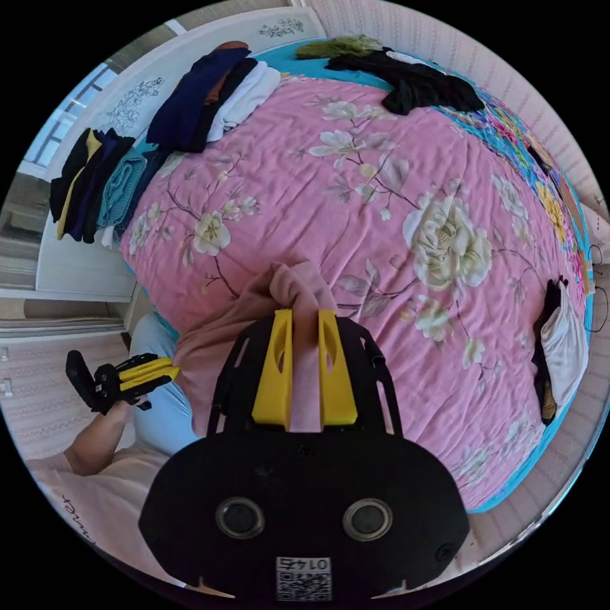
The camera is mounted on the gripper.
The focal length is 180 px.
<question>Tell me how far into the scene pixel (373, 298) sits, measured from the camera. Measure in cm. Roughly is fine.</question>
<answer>21 centimetres</answer>
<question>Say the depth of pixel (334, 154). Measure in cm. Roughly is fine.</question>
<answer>22 centimetres</answer>
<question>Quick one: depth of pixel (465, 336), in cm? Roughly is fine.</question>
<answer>18 centimetres</answer>
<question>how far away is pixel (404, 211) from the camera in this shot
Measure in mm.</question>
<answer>208 millimetres</answer>
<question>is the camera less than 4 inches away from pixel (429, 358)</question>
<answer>No</answer>
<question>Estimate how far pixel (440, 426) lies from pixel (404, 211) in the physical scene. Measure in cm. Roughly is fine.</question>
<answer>32 centimetres</answer>
